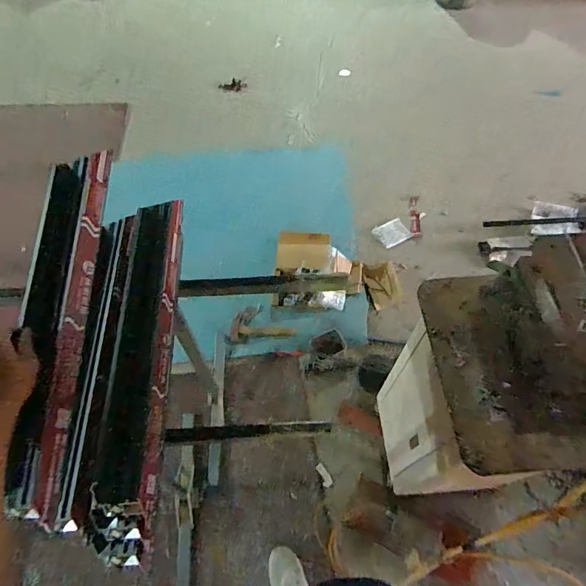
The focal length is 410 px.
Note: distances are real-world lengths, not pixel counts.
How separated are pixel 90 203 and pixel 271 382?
121.5cm

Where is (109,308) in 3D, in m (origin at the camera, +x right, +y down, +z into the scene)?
(-0.340, 0.030, 0.766)

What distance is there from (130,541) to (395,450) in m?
1.014

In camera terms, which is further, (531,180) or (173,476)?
(531,180)

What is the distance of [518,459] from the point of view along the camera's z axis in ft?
2.532

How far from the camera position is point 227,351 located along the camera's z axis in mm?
1809

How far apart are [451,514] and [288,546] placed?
57.5 cm

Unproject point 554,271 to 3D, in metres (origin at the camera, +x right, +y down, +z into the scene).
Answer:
(0.408, -0.034, 0.643)

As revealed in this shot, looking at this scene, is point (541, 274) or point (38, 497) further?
point (541, 274)

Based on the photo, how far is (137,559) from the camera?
613mm

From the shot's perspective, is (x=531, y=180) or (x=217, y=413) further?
(x=531, y=180)

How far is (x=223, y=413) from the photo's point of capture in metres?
1.705

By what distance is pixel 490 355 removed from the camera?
2.748 feet

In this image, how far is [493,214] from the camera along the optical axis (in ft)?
8.024

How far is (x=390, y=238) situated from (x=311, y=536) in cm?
138.5

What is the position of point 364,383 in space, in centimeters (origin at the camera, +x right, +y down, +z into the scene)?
(30.0, 38.1, 173.1)

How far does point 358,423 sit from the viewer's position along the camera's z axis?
168.0 cm

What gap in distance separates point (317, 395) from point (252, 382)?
280 millimetres

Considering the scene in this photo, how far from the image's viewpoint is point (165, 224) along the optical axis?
0.860m

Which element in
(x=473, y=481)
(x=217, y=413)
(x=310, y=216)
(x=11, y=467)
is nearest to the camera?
(x=11, y=467)

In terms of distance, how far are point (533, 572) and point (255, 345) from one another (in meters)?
1.275

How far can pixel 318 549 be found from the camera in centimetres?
141.0

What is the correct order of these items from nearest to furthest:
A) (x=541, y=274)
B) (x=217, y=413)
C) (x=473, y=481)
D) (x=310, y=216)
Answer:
(x=541, y=274) < (x=473, y=481) < (x=217, y=413) < (x=310, y=216)
